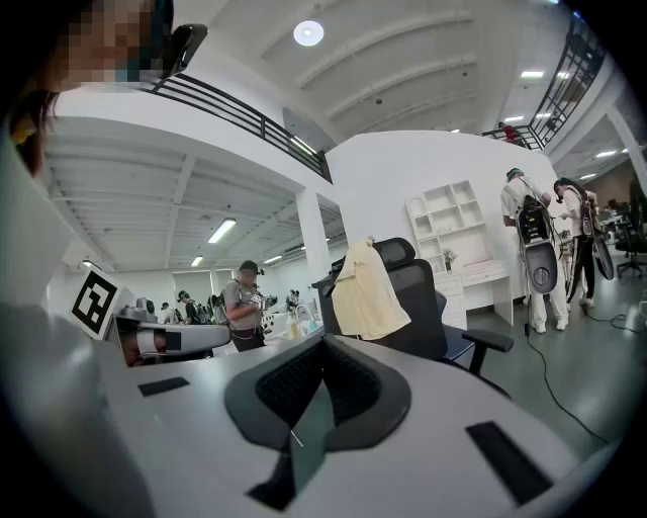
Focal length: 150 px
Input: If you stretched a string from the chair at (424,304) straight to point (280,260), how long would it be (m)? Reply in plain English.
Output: Approximately 5.27 m.
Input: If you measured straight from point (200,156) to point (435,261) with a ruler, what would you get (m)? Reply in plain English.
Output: approx 2.98 m
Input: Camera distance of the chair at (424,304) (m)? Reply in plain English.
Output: It's 0.69 m away.
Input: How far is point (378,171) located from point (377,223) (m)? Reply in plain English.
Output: ~0.94 m
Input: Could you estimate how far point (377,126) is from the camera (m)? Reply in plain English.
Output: Maybe 4.10 m.
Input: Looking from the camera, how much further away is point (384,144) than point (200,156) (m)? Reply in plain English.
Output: Approximately 1.24 m.
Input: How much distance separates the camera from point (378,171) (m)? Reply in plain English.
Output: Its depth is about 2.37 m.
